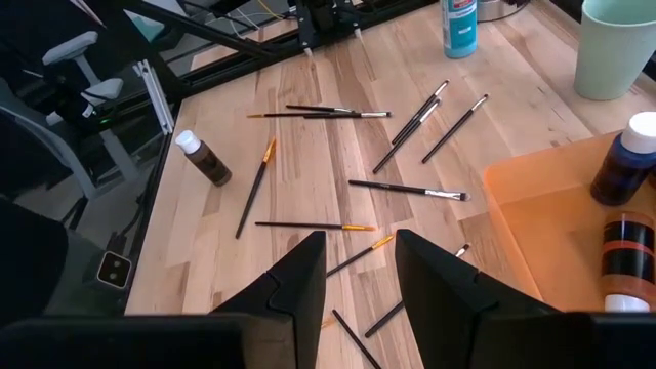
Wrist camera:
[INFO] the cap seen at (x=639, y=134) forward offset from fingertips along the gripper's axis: 168 millimeters.
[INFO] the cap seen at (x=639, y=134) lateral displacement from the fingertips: 233 millimeters right.
